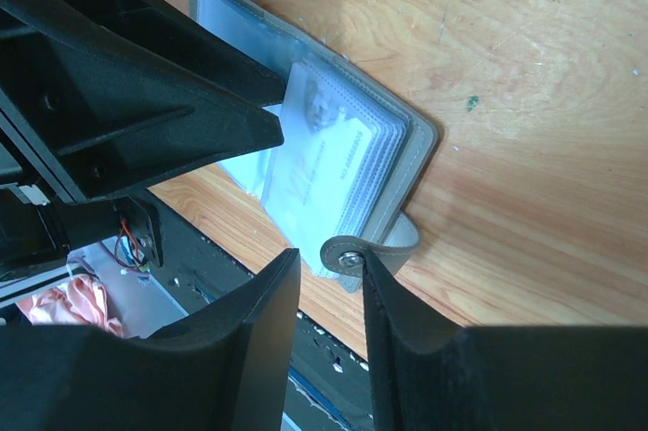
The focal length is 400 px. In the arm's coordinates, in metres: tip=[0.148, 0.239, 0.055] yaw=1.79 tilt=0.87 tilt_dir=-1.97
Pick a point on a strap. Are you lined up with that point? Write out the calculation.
Strap: pixel (343, 250)
Where the gripper would land if lowered vertically: (332, 256)
Offset right in the image ≈ 0.004 m
Offset up in the image ≈ 0.003 m
Image right, in the arm's axes = (cos(yaw), sin(yaw)) = (cos(1.79), sin(1.79)) = (-0.217, 0.976)
Image up, in the arm's axes = (-sin(yaw), cos(yaw)) = (-0.976, -0.217)
Move = offset right × image right + offset up × image up = 0.004 × (-0.217, 0.976) + 0.003 × (-0.976, -0.217) = (-0.004, 0.003) m
Target = tip + move = (0.148, 0.239) + (-0.004, 0.003) = (0.144, 0.242) m
Length of the move = √((-0.004)² + 0.003²) = 0.005 m
Lined up (within 0.02 m)? 0.005 < 0.02, so yes
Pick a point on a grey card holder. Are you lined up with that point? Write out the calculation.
Grey card holder: pixel (274, 43)
Where the gripper would land if lowered vertically: (332, 256)
Offset right in the image ≈ -0.063 m
Offset up in the image ≈ 0.073 m
Image right, in the arm's axes = (cos(yaw), sin(yaw)) = (cos(1.79), sin(1.79)) = (-0.217, 0.976)
Image up, in the arm's axes = (-sin(yaw), cos(yaw)) = (-0.976, -0.217)
Move = offset right × image right + offset up × image up = -0.063 × (-0.217, 0.976) + 0.073 × (-0.976, -0.217) = (-0.058, -0.077) m
Target = tip + move = (0.148, 0.239) + (-0.058, -0.077) = (0.090, 0.162) m
Length of the move = √((-0.058)² + (-0.077)²) = 0.096 m
Lined up (within 0.02 m)? 0.096 ≥ 0.02, so no
